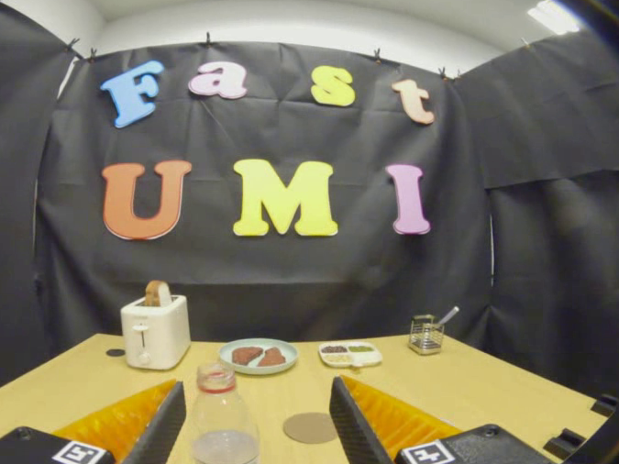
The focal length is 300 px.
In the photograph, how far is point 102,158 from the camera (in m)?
0.860

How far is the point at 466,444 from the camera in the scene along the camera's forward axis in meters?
0.060

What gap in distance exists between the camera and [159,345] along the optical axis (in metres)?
0.536

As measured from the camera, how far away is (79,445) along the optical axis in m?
0.045

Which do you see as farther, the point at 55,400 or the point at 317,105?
the point at 317,105

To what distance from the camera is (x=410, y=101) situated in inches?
48.59

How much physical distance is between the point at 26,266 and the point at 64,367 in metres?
0.492

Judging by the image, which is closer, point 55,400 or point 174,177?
point 55,400

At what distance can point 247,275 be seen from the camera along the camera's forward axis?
900 mm

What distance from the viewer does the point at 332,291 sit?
0.958 meters

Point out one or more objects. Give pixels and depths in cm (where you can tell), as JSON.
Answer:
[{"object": "small divided dish", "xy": [350, 354], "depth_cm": 69.0}, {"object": "round brown coaster", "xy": [309, 427], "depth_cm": 36.4}, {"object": "white toaster", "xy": [155, 332], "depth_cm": 53.7}, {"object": "clear plastic bottle", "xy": [226, 442]}, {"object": "wooden table", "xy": [488, 385], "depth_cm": 50.6}, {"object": "wire holder", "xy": [426, 335]}]

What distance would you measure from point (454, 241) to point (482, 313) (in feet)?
1.253

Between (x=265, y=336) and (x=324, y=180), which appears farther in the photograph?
(x=324, y=180)

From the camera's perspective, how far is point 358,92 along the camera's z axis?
1178 mm

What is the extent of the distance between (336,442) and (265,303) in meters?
0.600

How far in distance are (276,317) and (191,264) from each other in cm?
32.7

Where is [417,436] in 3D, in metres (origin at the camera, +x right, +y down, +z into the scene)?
(0.044, 0.080, 0.078)

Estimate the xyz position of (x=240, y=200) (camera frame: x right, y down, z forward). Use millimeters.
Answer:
(-219, -121, 955)
